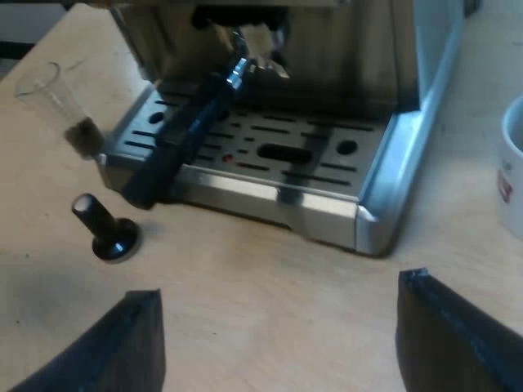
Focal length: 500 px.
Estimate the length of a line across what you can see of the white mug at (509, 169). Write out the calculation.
True size: about 10.3 cm
Edges: (509, 105), (509, 229)
Apparent size = 229 - 105 = 124 px
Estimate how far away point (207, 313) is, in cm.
44.7
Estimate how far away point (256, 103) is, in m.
0.52
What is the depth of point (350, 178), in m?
0.42
